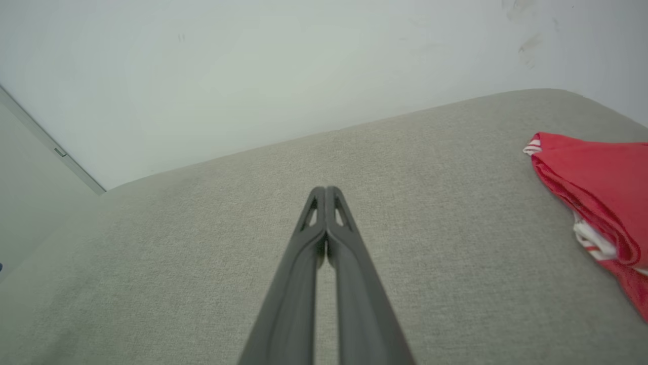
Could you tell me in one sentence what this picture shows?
A grey gripper points out over a plain grey surface, with a folded red cloth with white trim at the right and a pale wall behind.
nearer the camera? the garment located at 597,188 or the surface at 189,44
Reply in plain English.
The garment located at 597,188 sits closer.
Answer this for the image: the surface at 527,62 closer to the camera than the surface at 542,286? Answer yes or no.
no
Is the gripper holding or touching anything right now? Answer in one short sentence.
No, its closed fingers don't appear to be holding anything.
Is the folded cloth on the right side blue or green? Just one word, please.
Red
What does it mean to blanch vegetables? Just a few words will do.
Boil briefly, then chill in ice water
